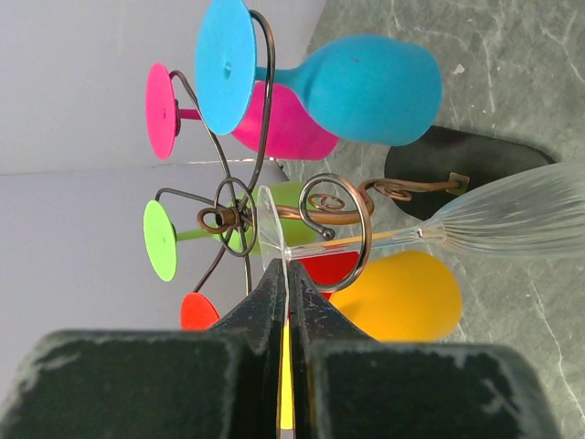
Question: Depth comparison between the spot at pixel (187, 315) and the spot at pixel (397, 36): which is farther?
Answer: It would be the spot at pixel (397, 36).

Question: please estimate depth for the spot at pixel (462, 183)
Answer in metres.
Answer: Its depth is about 0.423 m.

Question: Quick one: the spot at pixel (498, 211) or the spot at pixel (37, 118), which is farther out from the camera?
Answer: The spot at pixel (37, 118) is the more distant one.

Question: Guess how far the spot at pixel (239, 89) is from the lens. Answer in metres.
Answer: It's roughly 0.193 m from the lens.

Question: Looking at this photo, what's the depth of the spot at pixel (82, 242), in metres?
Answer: Close to 0.486 m.

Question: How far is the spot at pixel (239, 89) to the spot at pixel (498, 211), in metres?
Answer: ~0.143 m

